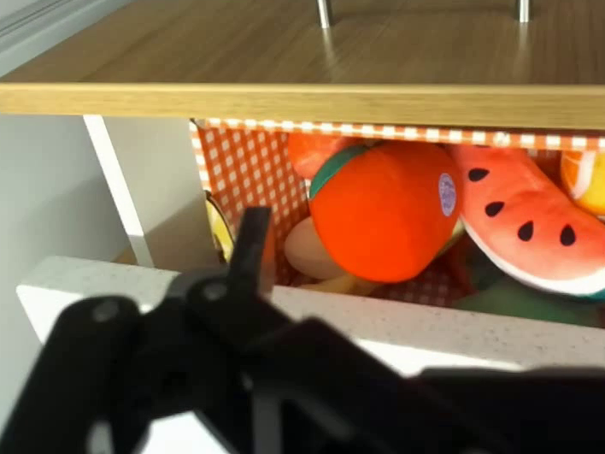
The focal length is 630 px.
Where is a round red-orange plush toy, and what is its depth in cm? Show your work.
Position in the image: (385, 185)
Edges: (311, 212), (459, 212)
Apparent size = 459 − 311 = 148 px
Actual size ≈ 7.6 cm
Distance = focal length × actual size ÷ apparent size = 630 × 7.6 ÷ 148 = 32.4 cm
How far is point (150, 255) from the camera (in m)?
0.421
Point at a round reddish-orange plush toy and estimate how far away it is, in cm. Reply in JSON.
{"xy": [313, 149], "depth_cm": 36.4}
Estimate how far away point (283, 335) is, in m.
0.095
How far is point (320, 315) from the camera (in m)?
0.305
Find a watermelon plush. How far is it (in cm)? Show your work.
Position in the image: (544, 241)
Edges: (496, 264), (562, 192)
Apparent size = √((562 − 496)² + (264 − 192)²) = 98 px
Actual size ≈ 5.1 cm
Distance = focal length × actual size ÷ apparent size = 630 × 5.1 ÷ 98 = 32.8 cm
